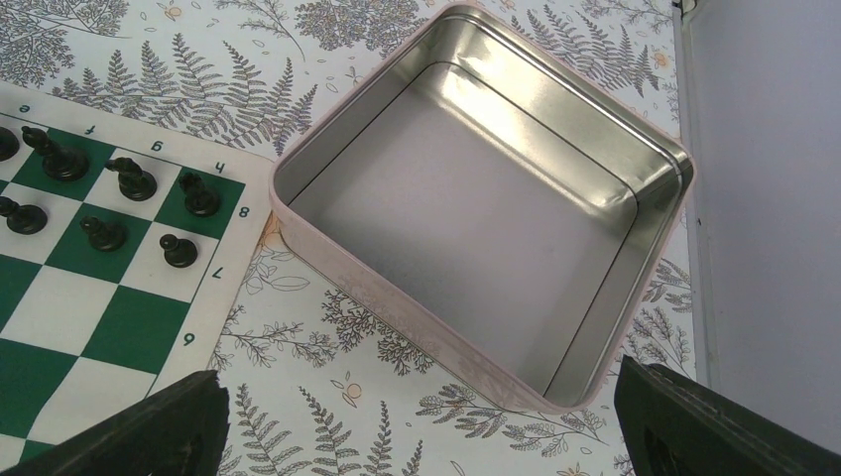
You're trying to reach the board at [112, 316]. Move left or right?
left

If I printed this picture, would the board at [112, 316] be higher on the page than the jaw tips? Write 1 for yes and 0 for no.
1

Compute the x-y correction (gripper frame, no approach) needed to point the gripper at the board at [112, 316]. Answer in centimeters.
left by 16, down by 5

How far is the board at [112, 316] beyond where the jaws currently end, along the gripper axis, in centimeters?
10

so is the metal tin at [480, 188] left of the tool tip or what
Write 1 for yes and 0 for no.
0

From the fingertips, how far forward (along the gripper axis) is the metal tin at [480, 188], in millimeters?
199

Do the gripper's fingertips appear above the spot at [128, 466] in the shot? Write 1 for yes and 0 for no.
1

